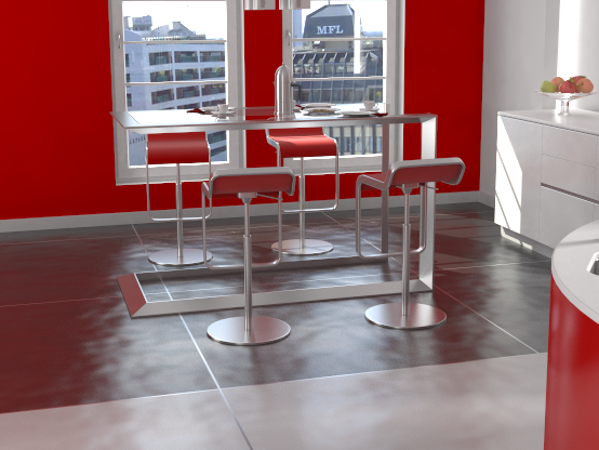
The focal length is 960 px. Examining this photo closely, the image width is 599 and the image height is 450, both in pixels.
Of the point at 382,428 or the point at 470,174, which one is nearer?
the point at 382,428

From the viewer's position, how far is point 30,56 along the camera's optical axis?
268 inches

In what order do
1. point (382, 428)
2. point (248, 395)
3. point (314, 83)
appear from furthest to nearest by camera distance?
point (314, 83) → point (248, 395) → point (382, 428)

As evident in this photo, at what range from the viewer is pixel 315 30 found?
294 inches

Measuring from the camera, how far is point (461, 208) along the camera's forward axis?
7.74 metres

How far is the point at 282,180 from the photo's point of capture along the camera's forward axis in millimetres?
4459

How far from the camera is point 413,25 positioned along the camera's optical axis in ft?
24.7

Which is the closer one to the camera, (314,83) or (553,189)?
(553,189)

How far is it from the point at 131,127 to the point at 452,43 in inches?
144

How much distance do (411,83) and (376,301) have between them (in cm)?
286

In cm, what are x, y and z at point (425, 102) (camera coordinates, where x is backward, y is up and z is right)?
(-770, 99, 101)

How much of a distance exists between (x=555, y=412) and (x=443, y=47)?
552 centimetres

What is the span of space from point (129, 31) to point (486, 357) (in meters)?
3.96

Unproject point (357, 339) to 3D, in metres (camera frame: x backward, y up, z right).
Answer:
(-4.67, -0.55, 0.28)

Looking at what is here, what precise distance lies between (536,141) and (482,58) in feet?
6.01

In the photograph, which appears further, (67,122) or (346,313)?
(67,122)

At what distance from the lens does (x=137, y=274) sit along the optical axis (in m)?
5.68

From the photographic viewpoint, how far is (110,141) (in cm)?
708

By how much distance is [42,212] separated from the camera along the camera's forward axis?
7.05 m

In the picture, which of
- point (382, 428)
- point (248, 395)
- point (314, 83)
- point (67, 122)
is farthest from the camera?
point (314, 83)

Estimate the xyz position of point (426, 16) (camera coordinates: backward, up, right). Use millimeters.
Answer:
(-7557, 1651, 1007)

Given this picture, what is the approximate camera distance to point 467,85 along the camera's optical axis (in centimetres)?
778

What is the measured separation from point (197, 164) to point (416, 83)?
6.14 feet
